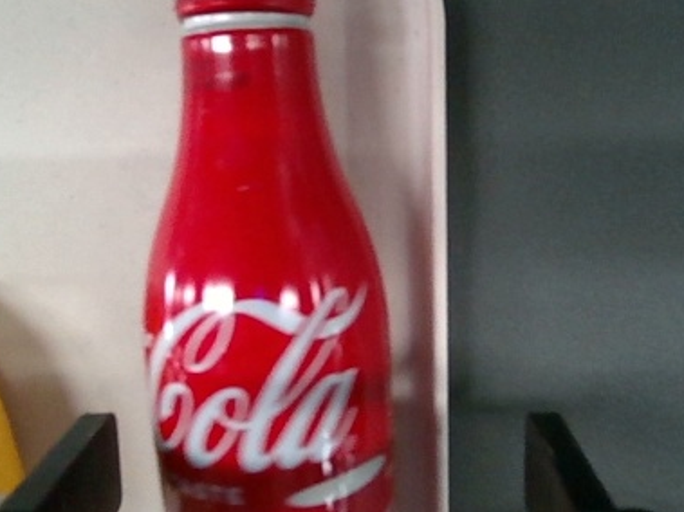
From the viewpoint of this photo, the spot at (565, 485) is 11.1 centimeters away.
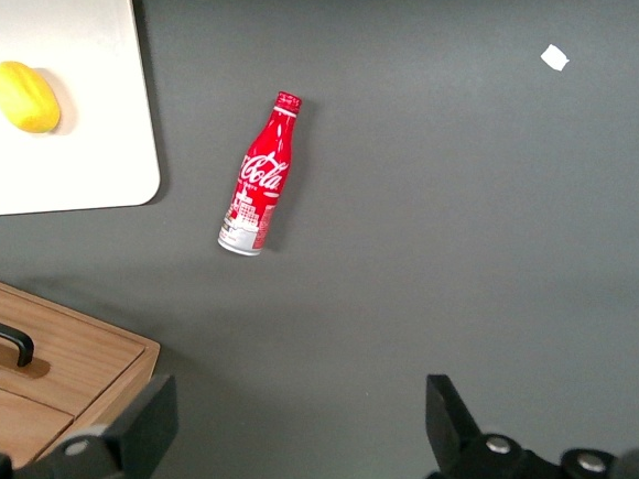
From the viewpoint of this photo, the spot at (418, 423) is 57.8 centimeters away.
